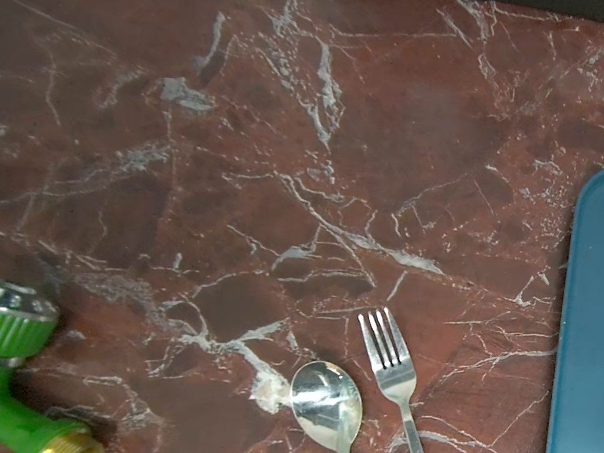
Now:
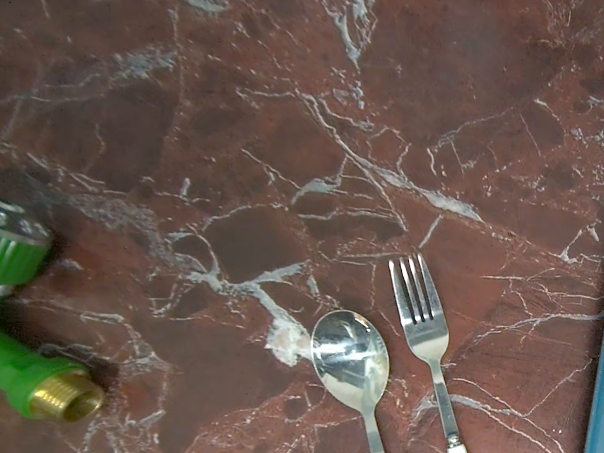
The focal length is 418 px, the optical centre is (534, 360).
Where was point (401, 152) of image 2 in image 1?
[368, 218]
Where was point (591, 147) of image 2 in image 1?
[538, 203]
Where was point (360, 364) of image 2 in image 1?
[334, 409]
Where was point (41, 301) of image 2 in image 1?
[49, 369]
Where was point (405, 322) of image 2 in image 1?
[376, 367]
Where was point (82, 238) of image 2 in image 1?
[86, 311]
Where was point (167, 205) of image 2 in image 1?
[161, 278]
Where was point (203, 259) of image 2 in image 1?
[193, 322]
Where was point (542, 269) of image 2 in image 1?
[499, 312]
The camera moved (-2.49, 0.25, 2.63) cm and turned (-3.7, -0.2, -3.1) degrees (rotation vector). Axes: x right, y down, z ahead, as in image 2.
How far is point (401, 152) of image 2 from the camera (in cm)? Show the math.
Match in image 1: (368, 218)
Lens distortion: small, but non-square pixels can throw off triangulation
Depth by eye ≈ 23.8 cm
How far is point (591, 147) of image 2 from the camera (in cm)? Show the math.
Match in image 1: (538, 203)
Lens distortion: small, but non-square pixels can throw off triangulation
Depth by eye ≈ 25.5 cm
